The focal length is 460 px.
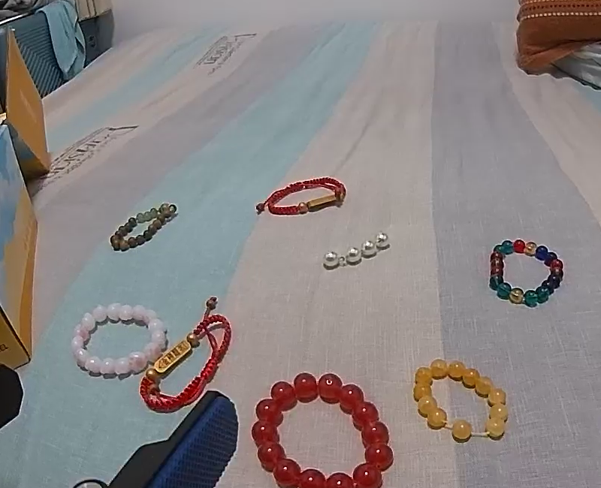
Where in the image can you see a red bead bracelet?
[321, 435]

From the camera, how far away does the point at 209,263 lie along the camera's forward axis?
358 mm

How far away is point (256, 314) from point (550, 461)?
0.200 metres

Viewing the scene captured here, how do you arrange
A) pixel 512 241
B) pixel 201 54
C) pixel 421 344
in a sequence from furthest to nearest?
1. pixel 201 54
2. pixel 512 241
3. pixel 421 344

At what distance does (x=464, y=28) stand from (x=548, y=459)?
1.146 m

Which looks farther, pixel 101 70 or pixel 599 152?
pixel 101 70

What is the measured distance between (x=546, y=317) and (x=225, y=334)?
207 millimetres

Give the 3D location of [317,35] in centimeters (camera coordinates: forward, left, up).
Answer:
(110.5, -1.7, 53.0)

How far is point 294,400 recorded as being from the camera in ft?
0.798

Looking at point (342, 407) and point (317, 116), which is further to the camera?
point (317, 116)

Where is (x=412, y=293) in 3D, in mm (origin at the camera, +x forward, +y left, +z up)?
(302, -75, -33)

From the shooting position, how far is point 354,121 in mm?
611

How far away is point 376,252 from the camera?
342mm

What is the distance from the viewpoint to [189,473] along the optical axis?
0.089m

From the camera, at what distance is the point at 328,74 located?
844 millimetres

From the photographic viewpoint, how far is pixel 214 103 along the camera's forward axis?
30.47 inches

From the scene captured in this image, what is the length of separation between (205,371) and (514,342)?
0.187 meters

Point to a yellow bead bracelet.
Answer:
[460,399]

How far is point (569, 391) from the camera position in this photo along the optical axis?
21.4 centimetres
